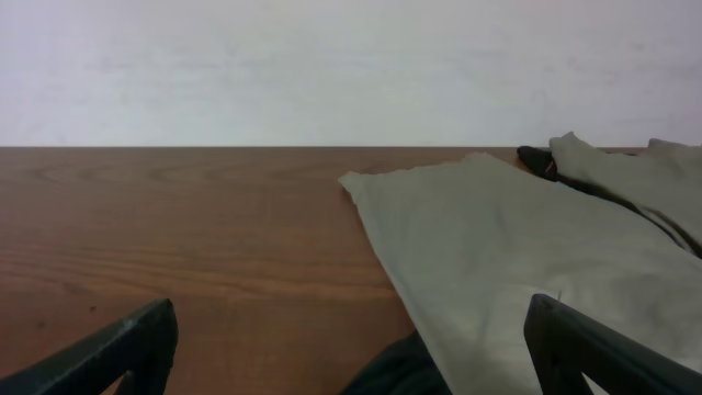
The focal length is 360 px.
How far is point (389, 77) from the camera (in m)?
0.54
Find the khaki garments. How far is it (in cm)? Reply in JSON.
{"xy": [516, 252], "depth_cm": 34.4}
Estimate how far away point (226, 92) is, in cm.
56.9
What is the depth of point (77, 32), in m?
0.54
